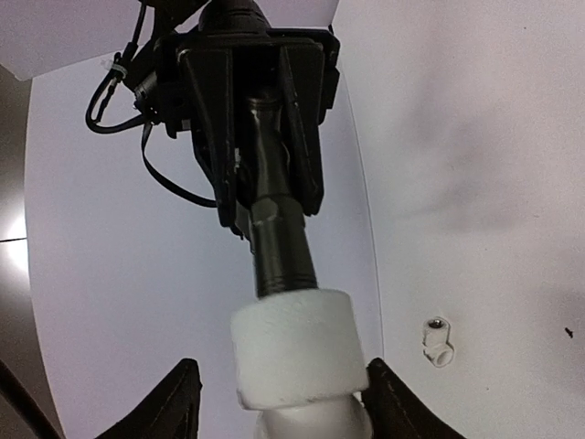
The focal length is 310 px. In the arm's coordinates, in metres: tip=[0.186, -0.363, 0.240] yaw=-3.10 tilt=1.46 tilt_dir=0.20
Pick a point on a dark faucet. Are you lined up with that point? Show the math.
Dark faucet: at (279, 238)
Where the gripper would land if lowered vertically: right of the picture
Gap right in the picture ≈ -0.027 m
Gap up in the picture ≈ 0.035 m
Picture right, in the arm's axes = (cos(yaw), sin(yaw)) = (cos(-3.10), sin(-3.10)) = (-0.999, -0.042)
Picture up, in the arm's axes = (-sin(yaw), cos(yaw)) = (0.042, -0.999)
Move = gap right × picture right + gap up × picture up = -0.027 × (-0.999, -0.042) + 0.035 × (0.042, -0.999) = (0.028, -0.034) m
Target = tip + move = (0.186, -0.363) + (0.028, -0.034) = (0.214, -0.397) m
Length of the move = √(0.028² + (-0.034)²) = 0.044 m
Lined up (within 0.02 m)? 0.044 ≥ 0.02, so no
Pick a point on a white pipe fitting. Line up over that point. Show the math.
White pipe fitting: at (292, 347)
Where the gripper would land if lowered vertically: right of the picture
Gap right in the picture ≈ 0.007 m (measured in the arm's xy plane; from this camera angle, the point appears left of the landing spot)
Gap up in the picture ≈ 0.027 m
Picture right, in the arm's axes = (cos(yaw), sin(yaw)) = (cos(-3.10), sin(-3.10)) = (-0.999, -0.042)
Picture up, in the arm's axes = (-sin(yaw), cos(yaw)) = (0.042, -0.999)
Move = gap right × picture right + gap up × picture up = 0.007 × (-0.999, -0.042) + 0.027 × (0.042, -0.999) = (-0.006, -0.027) m
Target = tip + move = (0.186, -0.363) + (-0.006, -0.027) = (0.180, -0.390) m
Length of the move = √((-0.006)² + (-0.027)²) = 0.028 m
Lined up before the move (within 0.02 m)? 0.028 ≥ 0.02, so no
